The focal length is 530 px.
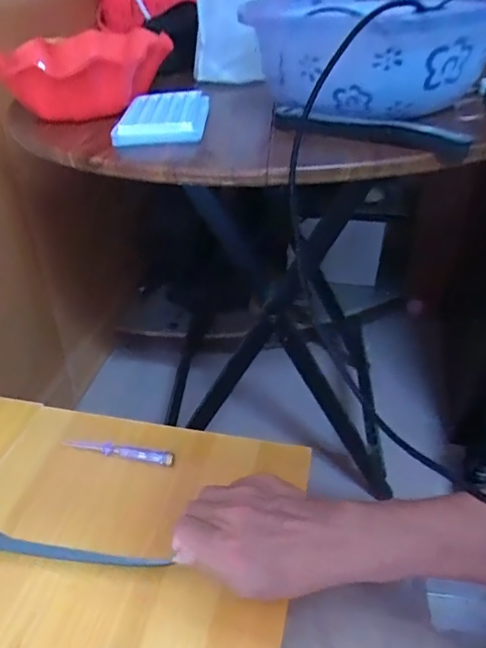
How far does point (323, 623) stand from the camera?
1.382 ft

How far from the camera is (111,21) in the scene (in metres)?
1.208

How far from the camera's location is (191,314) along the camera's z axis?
1.504 meters

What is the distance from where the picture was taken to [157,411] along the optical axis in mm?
1614

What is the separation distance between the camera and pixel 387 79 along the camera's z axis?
566mm

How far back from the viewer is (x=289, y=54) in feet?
1.922

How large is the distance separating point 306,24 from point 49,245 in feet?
3.011

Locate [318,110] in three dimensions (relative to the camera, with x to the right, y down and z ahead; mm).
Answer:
(76, -220, 589)

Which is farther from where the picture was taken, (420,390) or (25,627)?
(420,390)

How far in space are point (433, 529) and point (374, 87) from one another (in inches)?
16.82

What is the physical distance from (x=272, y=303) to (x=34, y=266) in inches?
24.76

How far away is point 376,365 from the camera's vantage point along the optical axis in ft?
4.893

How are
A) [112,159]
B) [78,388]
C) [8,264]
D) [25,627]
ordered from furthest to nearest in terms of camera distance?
[78,388]
[8,264]
[112,159]
[25,627]

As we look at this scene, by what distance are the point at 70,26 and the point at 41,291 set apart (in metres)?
0.726

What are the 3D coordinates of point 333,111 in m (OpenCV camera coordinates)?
(0.092, -0.218, 0.589)

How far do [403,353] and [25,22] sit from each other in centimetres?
141.0

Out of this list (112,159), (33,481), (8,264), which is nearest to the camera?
(33,481)

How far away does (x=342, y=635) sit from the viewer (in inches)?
16.40

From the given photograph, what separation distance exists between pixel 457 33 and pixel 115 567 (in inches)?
22.41

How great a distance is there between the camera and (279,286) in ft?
4.520

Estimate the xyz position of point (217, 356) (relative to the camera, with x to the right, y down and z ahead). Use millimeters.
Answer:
(-75, 98, 1529)

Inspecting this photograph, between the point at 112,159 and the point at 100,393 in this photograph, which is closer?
the point at 112,159

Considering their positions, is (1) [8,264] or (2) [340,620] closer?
(2) [340,620]
